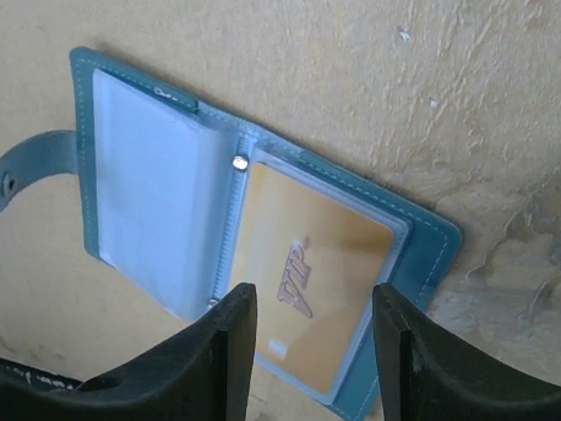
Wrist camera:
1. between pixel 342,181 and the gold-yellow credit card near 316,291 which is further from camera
the gold-yellow credit card near 316,291
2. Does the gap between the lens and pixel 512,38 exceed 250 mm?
no
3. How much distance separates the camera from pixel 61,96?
219 mm
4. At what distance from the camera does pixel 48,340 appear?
330 mm
